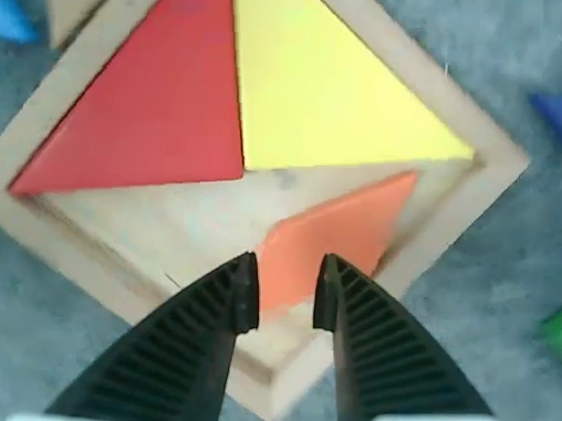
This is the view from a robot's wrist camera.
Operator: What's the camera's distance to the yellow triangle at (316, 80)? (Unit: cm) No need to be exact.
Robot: 15 cm, roughly.
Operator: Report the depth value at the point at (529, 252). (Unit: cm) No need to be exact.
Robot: Roughly 17 cm from the viewpoint.
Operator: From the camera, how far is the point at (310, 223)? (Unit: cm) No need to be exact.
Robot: It's about 16 cm away.
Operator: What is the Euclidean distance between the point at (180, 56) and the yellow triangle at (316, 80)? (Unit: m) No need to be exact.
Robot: Approximately 0.04 m.
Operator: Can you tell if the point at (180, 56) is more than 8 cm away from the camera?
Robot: Yes.
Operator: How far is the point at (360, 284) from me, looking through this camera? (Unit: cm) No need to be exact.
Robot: 12 cm from the camera.
